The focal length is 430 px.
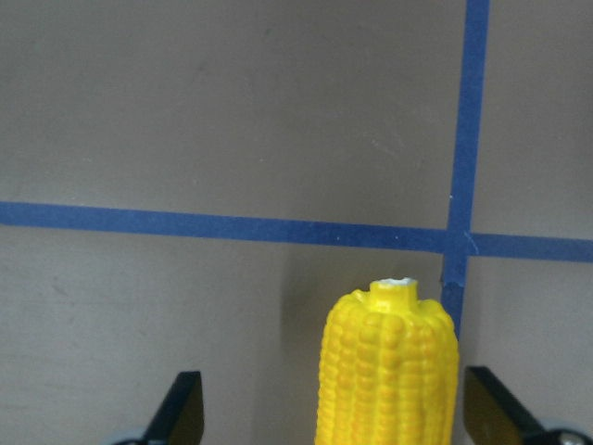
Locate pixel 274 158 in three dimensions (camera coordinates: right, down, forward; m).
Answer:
(-0.010, -0.028, 0.181)

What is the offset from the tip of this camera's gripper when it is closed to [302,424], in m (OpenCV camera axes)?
(-0.010, 0.030, 0.029)

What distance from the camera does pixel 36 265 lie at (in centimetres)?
18.3

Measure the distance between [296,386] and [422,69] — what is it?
0.476 ft

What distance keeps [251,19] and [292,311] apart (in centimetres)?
12.3

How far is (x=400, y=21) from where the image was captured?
17.7cm

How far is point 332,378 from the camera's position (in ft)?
0.503

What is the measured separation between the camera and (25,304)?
0.604ft

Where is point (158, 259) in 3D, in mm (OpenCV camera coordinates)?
(-59, 15, 183)

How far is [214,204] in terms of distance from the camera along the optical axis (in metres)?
0.182

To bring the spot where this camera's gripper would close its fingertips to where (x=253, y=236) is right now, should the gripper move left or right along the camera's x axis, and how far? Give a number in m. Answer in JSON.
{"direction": "left", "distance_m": 0.031}

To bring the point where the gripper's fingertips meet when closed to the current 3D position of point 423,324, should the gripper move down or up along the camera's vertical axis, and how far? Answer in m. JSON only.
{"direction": "up", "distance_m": 0.023}

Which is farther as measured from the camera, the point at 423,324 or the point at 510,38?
the point at 510,38

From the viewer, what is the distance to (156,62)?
0.583 feet

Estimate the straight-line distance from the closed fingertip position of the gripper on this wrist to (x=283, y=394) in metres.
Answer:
0.037

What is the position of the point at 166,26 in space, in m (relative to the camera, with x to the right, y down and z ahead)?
(-0.054, -0.081, 0.177)

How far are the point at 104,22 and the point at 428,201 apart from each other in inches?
6.06

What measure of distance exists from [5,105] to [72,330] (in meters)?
0.099

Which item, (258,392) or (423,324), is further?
(258,392)

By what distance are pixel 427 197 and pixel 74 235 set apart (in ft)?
0.494

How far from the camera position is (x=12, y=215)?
18.1 centimetres

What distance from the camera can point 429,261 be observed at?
184 mm

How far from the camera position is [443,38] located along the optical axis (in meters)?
0.178

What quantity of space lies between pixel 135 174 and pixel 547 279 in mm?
182
